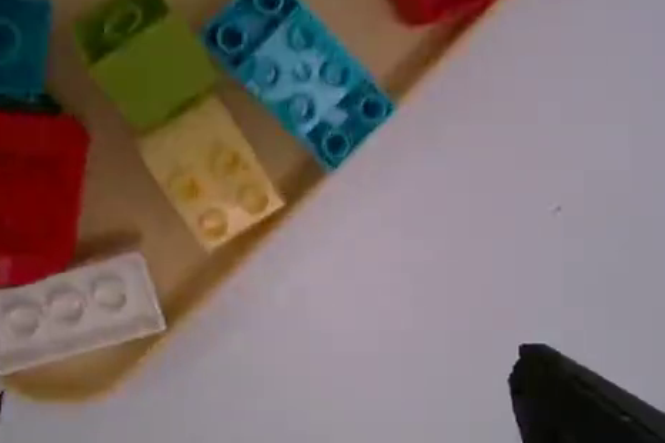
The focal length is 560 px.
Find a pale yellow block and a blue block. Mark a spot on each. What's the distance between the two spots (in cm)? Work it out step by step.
Pale yellow block: at (210, 172), depth ~ 18.5 cm
Blue block: at (298, 69), depth ~ 17.8 cm
Offset in the image plane ~ 4.4 cm
Depth offset = 18.5 - 17.8 = 0.7 cm
Distance = sqrt(offset in the image plane**2 + depth offset**2) = sqrt(4.4**2 + 0.7**2) = 4.5 cm
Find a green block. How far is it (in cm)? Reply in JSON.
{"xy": [149, 63], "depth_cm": 16.7}
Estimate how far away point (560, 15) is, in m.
0.21
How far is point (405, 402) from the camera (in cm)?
23.9
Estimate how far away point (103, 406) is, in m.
0.22
